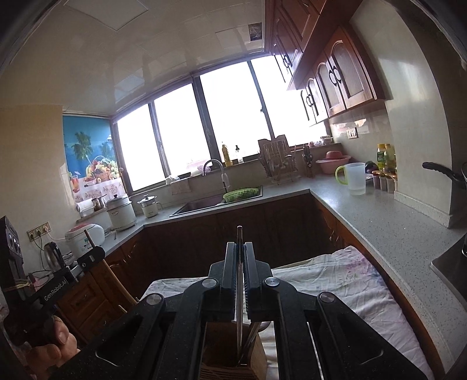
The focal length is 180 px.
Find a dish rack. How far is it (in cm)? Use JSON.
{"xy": [278, 161], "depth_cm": 152.0}
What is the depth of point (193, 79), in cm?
174.0
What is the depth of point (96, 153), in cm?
166.4
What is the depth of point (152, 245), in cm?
151.1
